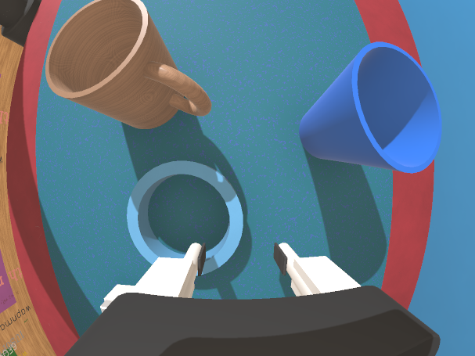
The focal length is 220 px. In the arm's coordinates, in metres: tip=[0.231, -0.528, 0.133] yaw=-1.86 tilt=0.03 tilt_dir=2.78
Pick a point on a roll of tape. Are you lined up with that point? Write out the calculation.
Roll of tape: pixel (142, 223)
Going straight down, the gripper lands at: (238, 237)
Gap right in the image ≈ -0.084 m
Gap up in the image ≈ 0.015 m
Image right, in the arm's axes = (cos(yaw), sin(yaw)) = (cos(-1.86), sin(-1.86)) = (-0.285, -0.958)
Image up, in the arm's axes = (-sin(yaw), cos(yaw)) = (0.958, -0.285)
Move = gap right * image right + gap up * image up = -0.084 * (-0.285, -0.958) + 0.015 * (0.958, -0.285) = (0.038, 0.076) m
Target = tip + move = (0.231, -0.528) + (0.038, 0.076) = (0.269, -0.452) m
Length of the move = sqrt(0.038^2 + 0.076^2) = 0.085 m
Lined up (within 0.02 m)? 0.085 >= 0.02, so no
